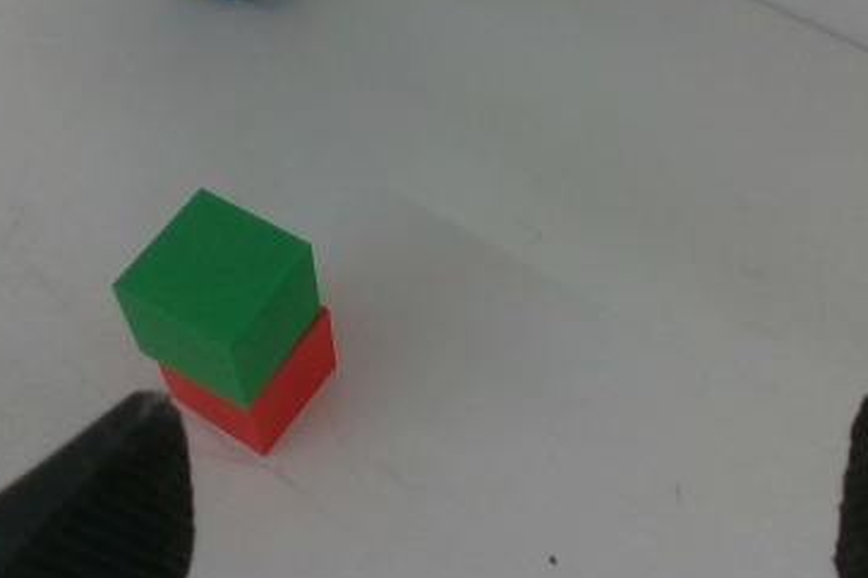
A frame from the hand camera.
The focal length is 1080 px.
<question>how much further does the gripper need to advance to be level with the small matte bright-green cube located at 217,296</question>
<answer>24.6 centimetres</answer>
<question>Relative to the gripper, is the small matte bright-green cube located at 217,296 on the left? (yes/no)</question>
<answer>yes</answer>
